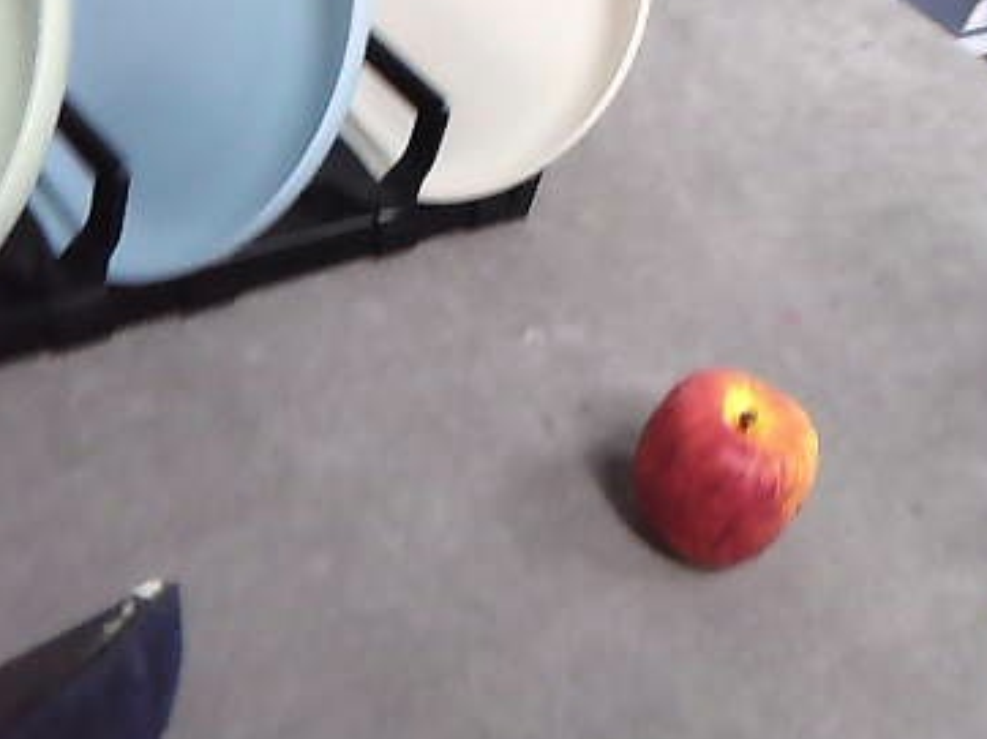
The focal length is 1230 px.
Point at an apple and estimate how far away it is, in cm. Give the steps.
Position in the image: (726, 462)
Edges: (669, 546), (775, 388)
Size in the image = √((775 − 669)² + (546 − 388)²) = 190 px
Actual size ≈ 7.7 cm
Distance from the camera = focal length × actual size ÷ size in the image = 1230 × 7.7 ÷ 190 = 49.8 cm
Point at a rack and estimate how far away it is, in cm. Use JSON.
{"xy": [34, 301], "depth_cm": 46.7}
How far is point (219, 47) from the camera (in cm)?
49.1
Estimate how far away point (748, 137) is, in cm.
79.6
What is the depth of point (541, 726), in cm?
42.7
